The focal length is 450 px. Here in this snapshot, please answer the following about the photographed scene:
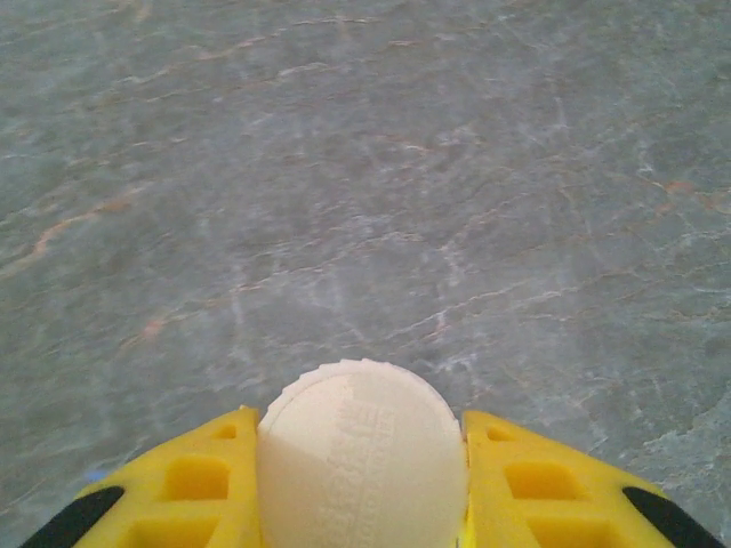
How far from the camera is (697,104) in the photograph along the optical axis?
0.300 metres

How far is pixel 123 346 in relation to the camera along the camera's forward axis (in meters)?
0.305

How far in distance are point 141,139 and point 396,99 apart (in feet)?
0.644

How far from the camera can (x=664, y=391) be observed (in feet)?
0.869

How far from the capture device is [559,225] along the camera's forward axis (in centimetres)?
29.2

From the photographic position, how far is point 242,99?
1.105 ft

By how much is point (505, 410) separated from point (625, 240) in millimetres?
134

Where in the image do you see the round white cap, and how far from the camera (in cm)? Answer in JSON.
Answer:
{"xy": [362, 451], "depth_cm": 7.7}

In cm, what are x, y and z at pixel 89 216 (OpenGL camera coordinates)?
(-20.8, 4.0, -32.9)

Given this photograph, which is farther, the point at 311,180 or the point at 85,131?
the point at 85,131

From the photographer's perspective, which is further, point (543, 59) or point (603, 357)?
point (543, 59)

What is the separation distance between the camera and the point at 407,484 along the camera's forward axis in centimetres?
6.4

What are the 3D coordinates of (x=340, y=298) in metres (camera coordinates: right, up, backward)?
(-0.019, -0.019, -0.296)

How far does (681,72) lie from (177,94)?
36.7 cm

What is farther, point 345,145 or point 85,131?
point 85,131

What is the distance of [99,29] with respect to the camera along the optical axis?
1.197 feet

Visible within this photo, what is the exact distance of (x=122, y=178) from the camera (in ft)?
1.091

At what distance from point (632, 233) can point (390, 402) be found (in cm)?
26.8
